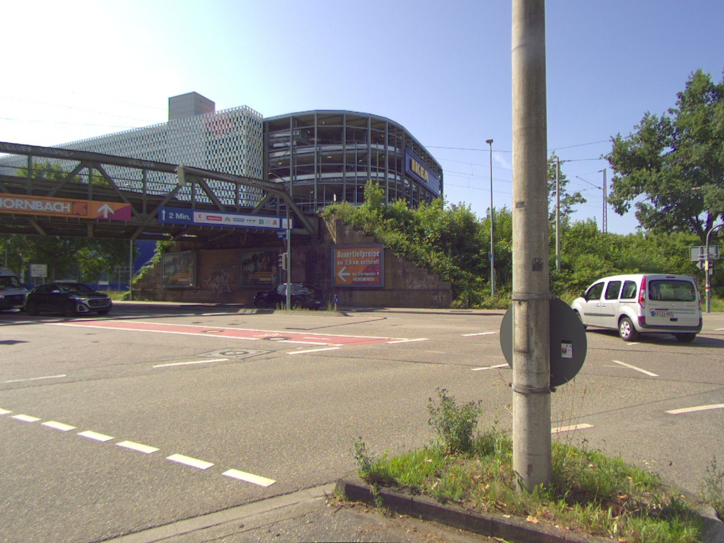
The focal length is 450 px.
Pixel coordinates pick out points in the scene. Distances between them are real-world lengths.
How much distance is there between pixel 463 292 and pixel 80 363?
22648mm

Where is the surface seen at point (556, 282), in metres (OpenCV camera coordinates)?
(12.59, 0.66, 29.20)

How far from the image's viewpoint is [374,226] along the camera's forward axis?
31901mm

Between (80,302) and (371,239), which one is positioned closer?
(80,302)

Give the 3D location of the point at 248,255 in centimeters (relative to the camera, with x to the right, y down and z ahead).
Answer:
(-886, -117, 3437)

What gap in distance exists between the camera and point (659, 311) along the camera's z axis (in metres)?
11.6

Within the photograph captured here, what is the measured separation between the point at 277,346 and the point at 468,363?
16.6ft

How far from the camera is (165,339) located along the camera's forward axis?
13.2 m

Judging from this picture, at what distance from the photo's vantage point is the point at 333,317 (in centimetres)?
2061

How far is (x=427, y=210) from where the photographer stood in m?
33.0

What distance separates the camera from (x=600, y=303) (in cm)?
1354

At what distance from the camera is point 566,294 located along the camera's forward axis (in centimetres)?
2825

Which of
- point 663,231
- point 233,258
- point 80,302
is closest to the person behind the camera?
point 80,302

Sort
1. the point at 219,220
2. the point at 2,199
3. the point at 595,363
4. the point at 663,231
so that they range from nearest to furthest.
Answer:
the point at 595,363
the point at 2,199
the point at 219,220
the point at 663,231

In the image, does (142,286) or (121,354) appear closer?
(121,354)

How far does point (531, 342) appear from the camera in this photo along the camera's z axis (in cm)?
281

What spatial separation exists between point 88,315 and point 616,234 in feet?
173

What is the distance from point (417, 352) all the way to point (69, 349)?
9.01 meters

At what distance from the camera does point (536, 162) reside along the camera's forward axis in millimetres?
2889

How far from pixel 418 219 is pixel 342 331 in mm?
19627

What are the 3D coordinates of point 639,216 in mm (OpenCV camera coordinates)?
(29841, -5622, 48854)

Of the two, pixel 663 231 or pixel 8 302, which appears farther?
pixel 663 231

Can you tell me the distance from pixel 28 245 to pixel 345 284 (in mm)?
38783
